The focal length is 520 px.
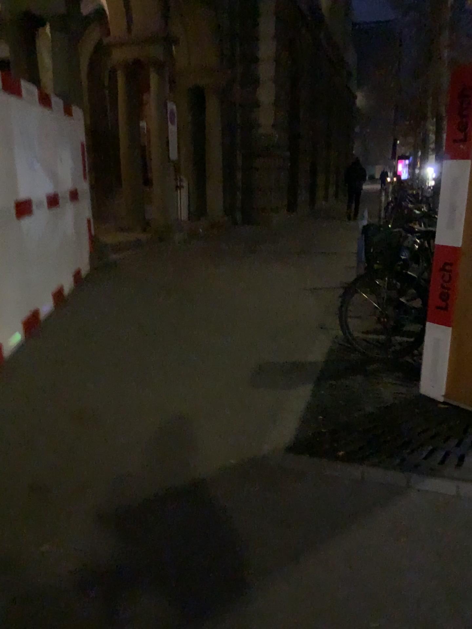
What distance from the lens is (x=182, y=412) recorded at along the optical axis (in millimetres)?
3152

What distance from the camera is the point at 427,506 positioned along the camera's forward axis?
7.45ft

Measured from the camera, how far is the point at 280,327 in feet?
15.8

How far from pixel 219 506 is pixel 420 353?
1878 mm

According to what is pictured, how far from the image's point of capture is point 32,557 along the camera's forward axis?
77.8 inches

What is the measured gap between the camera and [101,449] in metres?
2.74

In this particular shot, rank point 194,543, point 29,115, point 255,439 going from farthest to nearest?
point 29,115, point 255,439, point 194,543

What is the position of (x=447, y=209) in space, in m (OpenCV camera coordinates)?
(1.25, -0.58, 3.06)

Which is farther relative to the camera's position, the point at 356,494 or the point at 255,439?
the point at 255,439

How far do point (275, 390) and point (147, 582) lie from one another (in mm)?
1824

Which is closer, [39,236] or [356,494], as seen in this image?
[356,494]

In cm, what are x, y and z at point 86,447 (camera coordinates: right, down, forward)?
(-79, 74, 276)

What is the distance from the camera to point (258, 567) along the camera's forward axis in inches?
75.7

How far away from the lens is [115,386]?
3510mm

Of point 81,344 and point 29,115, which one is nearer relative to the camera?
point 81,344

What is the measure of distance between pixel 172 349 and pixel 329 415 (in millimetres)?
1523

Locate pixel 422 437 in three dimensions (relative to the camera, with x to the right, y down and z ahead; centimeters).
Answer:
(105, 73, 292)

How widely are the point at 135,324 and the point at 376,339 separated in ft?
7.12

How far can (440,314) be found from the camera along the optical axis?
3.22m

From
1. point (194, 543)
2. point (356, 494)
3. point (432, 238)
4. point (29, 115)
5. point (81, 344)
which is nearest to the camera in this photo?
point (194, 543)

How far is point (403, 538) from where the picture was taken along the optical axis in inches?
81.6

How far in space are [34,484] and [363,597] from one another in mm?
1538

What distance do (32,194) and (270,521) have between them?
3.63 meters
